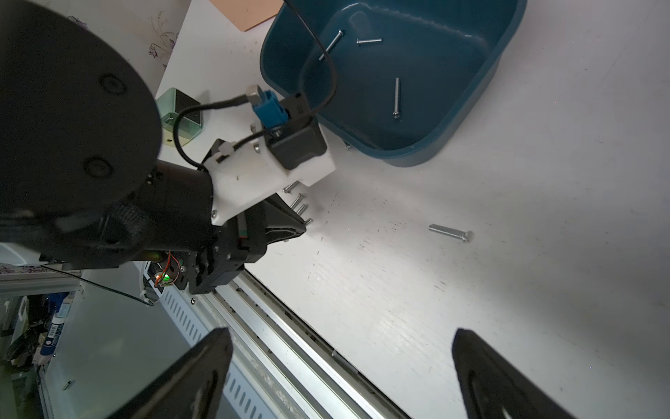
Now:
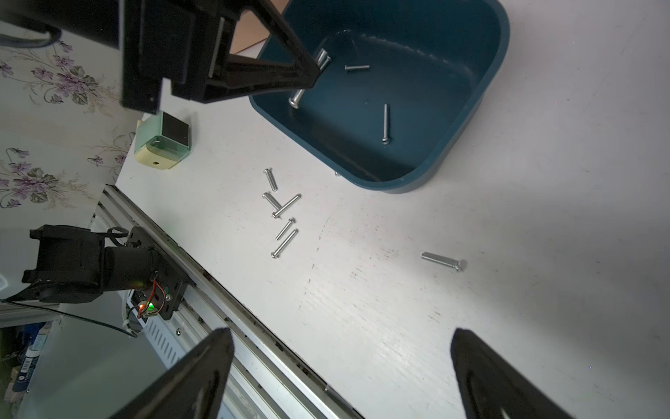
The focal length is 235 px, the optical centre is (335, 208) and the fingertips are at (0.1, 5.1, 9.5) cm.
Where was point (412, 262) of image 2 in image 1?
[420, 233]
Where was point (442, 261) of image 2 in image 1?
[449, 232]
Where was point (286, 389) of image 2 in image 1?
[295, 353]
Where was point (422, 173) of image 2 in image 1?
[431, 141]
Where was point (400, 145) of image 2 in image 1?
[411, 118]
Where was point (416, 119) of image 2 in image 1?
[428, 92]
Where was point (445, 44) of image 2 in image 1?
[459, 13]
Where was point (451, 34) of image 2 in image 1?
[465, 2]
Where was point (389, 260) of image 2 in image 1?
[397, 232]
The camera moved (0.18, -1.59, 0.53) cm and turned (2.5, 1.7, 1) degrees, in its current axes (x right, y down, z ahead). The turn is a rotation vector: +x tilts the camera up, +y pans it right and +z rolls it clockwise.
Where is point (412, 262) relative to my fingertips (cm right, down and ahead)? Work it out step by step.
Same point in image 1: (420, 233)
Lens distortion: small, but non-square pixels can throw off triangulation
Depth ≈ 22.4 cm
Right of the camera ≈ 7.4 cm
Down from the camera ≈ 4.8 cm
Offset = (right, down, depth) - fingertips = (7.4, 4.8, 22.4) - (0.1, 5.1, 9.5) = (7.3, -0.3, 12.9) cm
Between the fingers? no
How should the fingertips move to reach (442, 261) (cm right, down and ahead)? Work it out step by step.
Same point in image 1: (449, 232)
Lens distortion: small, but non-square pixels can throw off triangulation
Depth ≈ 21.1 cm
Right of the camera ≈ 9.6 cm
Down from the camera ≈ 4.4 cm
Offset = (right, down, depth) - fingertips = (9.6, 4.4, 21.1) - (0.1, 5.1, 9.5) = (9.5, -0.7, 11.6) cm
Between the fingers? no
